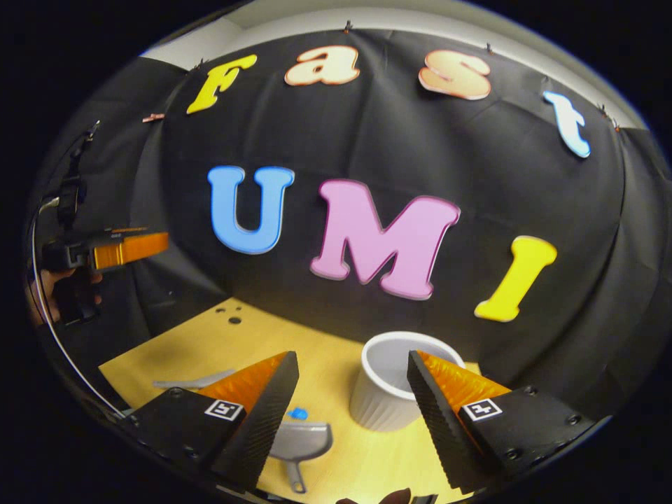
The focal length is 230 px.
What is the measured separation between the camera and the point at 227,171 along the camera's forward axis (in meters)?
0.574

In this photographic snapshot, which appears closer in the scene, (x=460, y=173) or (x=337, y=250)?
(x=460, y=173)

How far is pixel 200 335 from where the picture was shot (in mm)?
684

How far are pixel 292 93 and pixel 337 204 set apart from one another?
1.204 feet

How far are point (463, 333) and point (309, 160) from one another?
0.718 metres

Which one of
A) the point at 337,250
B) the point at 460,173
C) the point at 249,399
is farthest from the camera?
the point at 337,250

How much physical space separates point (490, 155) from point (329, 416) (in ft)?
2.701

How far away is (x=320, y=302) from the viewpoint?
0.717 m

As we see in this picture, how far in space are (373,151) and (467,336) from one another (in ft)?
2.181

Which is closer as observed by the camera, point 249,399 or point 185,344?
point 249,399

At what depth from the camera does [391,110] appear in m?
0.439

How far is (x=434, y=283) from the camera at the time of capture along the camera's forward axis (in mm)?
556

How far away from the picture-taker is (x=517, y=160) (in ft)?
1.192

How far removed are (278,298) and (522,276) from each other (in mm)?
788

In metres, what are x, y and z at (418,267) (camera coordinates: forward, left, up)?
(0.550, -0.214, -0.044)

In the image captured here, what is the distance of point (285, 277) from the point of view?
721 mm

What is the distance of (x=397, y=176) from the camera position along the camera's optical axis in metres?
0.500

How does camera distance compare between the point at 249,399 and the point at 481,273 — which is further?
the point at 481,273

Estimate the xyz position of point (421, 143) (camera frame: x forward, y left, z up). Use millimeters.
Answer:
(448, -197, 297)

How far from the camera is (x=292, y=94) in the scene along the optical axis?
428 mm

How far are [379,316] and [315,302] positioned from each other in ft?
0.713

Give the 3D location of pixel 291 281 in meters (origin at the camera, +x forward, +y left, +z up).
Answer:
(0.719, 0.146, -0.107)

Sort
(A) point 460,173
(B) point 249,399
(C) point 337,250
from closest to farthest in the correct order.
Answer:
1. (B) point 249,399
2. (A) point 460,173
3. (C) point 337,250
